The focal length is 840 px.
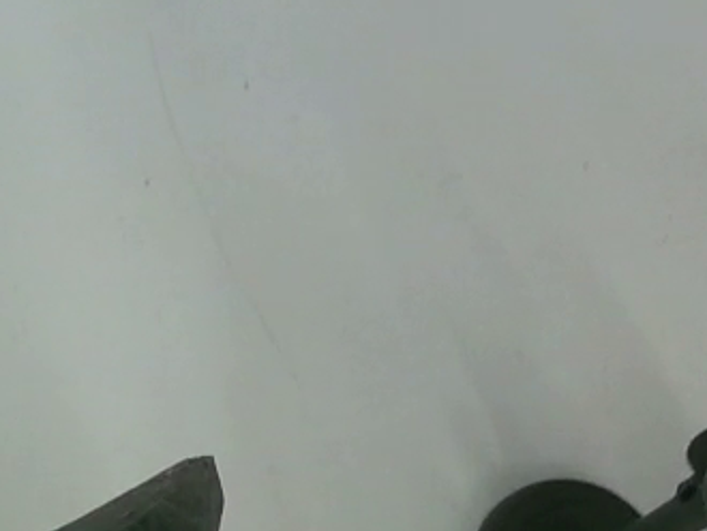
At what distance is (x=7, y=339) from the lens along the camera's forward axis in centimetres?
43.7

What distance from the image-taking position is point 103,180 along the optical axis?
50.3 centimetres

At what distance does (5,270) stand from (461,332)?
246mm

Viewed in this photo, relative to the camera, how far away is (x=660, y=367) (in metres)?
0.51

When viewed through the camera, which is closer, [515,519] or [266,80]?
[515,519]

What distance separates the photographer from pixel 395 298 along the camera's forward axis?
1.629ft

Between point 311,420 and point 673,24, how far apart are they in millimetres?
502

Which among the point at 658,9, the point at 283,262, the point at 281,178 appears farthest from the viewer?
the point at 658,9

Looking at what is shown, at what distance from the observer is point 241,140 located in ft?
1.78

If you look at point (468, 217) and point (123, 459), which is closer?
point (123, 459)

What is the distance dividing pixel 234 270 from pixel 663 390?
0.27 metres

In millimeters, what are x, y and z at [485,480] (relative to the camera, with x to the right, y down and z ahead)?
(71, 117, 440)

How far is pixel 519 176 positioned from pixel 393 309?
0.15 m

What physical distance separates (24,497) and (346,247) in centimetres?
22.0

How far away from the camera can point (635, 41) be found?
0.69 meters

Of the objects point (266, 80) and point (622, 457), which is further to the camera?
point (266, 80)

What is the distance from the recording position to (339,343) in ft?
1.55

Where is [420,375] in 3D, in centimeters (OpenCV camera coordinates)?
(3.8, 6.2, 47.0)

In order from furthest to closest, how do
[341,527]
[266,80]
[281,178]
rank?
[266,80], [281,178], [341,527]

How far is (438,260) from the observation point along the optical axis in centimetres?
52.0

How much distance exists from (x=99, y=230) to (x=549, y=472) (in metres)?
0.28

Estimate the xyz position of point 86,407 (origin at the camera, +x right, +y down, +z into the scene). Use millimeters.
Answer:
(-129, 70, 424)

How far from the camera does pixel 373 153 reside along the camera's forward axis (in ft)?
1.83
